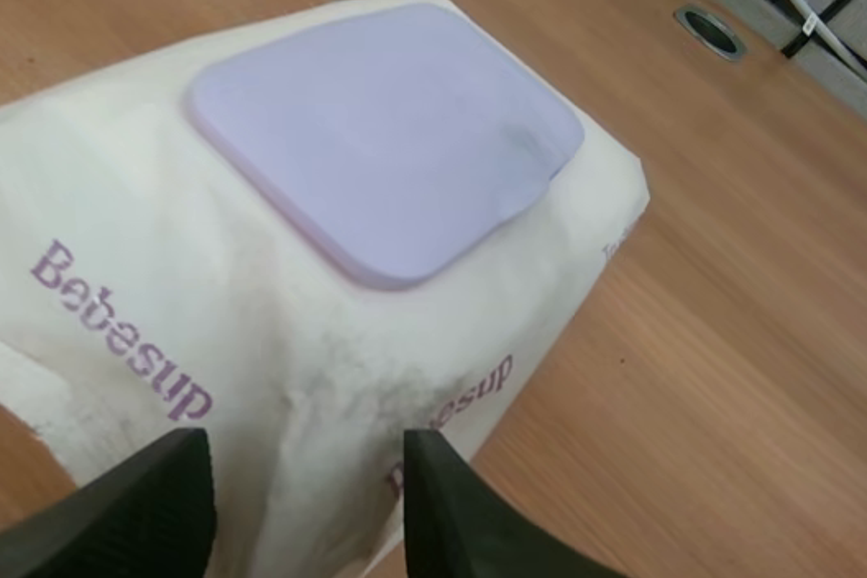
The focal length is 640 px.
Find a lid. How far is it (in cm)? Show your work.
Pixel: (388, 133)
Edges: (296, 31), (493, 229)
Span in the image = sqrt((493 - 296)^2 + (229 - 31)^2) = 279 px
Actual span ≈ 7.0 cm
Depth = focal length * actual span / span in the image = 640 * 7.0 / 279 = 16.1 cm
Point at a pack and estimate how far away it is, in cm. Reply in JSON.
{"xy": [168, 271], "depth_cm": 11.0}
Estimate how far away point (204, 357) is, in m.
0.11
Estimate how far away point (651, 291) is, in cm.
29.7
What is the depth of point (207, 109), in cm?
12.9
